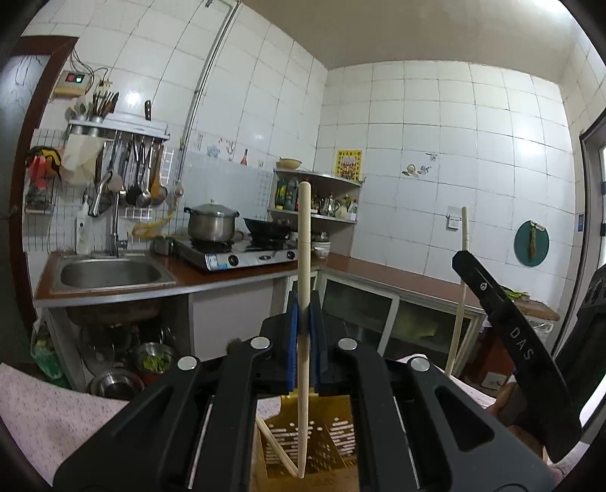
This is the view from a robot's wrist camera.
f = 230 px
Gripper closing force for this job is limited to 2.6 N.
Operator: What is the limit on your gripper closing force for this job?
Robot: Your gripper closing force is limited to 2.6 N.
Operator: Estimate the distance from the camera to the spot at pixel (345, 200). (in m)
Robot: That's 1.91 metres.
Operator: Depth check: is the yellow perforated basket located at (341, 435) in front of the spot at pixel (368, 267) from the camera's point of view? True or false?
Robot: true
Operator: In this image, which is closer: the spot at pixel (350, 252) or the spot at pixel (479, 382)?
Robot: The spot at pixel (479, 382) is closest.
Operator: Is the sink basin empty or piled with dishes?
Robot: The sink basin looks empty.
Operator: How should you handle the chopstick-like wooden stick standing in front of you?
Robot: Grip it gently but firmly around its middle and keep it upright so it doesn't slip or snap.
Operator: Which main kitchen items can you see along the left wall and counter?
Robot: Sink, hanging utensils, stove, lidded pot, wok
